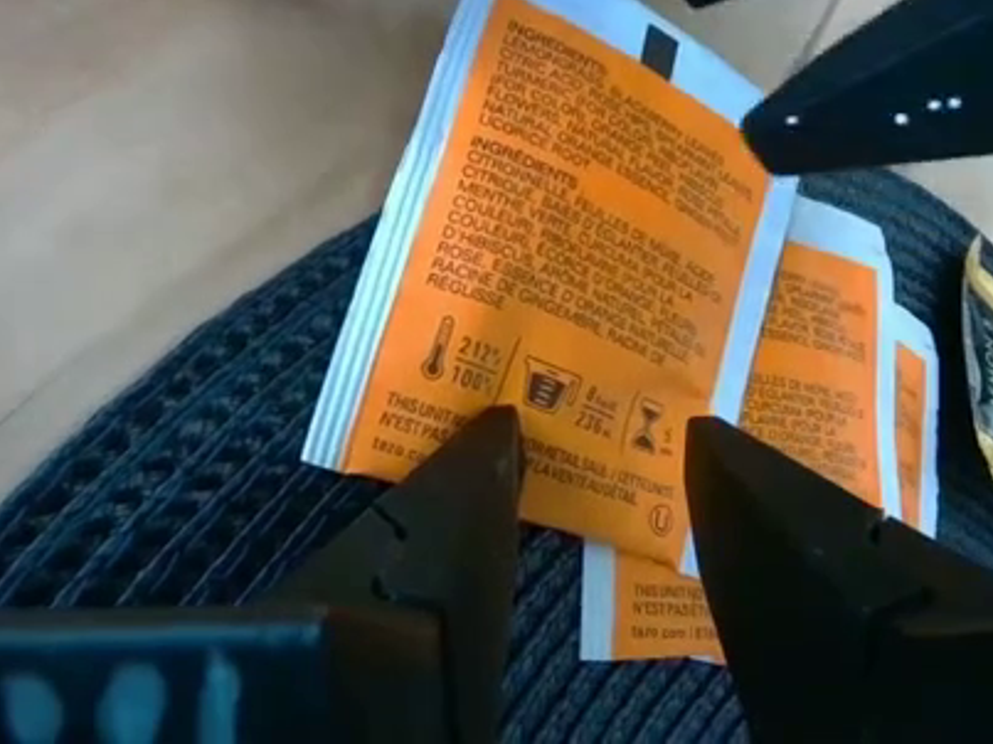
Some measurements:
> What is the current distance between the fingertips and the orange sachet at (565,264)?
It's 26 millimetres.
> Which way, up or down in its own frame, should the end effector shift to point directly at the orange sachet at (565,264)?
It's up in the gripper's frame.
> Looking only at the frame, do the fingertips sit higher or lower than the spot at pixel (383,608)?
In the frame, the fingertips appear higher than the spot at pixel (383,608).
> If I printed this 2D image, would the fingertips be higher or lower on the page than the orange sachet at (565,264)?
The fingertips are lower in the 2D image.
